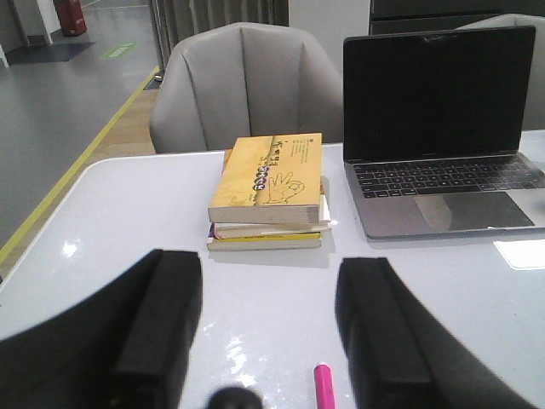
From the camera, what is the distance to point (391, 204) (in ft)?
2.018

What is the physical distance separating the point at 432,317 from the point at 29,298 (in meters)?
0.553

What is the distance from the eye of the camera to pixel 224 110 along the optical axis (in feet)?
3.476

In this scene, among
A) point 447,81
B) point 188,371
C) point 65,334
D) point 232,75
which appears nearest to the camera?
point 65,334

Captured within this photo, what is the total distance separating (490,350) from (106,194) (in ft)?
1.958

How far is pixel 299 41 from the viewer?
1033 mm

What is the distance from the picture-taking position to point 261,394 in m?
0.391

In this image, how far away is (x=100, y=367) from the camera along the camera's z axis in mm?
74

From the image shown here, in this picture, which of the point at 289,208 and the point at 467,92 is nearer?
the point at 289,208

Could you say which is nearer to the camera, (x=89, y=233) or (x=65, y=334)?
(x=65, y=334)

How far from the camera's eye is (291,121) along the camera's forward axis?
1079 mm

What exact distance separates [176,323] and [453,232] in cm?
53.5

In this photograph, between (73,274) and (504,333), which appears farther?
(73,274)

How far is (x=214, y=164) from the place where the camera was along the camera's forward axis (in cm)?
78.1

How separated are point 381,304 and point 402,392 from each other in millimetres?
21

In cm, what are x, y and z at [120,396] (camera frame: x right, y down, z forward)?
(-2.8, 3.8, 7.6)

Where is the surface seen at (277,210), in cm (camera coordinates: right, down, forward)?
(0.5, 3.2, 53.7)

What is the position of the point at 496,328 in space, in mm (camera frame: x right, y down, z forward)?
(230, 147, 434)

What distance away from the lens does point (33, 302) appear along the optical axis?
0.508 metres

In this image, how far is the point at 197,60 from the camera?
1.015m

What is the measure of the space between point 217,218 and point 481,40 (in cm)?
49.5

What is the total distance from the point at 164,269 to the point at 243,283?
419 mm

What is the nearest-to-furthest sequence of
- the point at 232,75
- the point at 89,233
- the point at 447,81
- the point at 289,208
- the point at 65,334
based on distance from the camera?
the point at 65,334 < the point at 289,208 < the point at 89,233 < the point at 447,81 < the point at 232,75
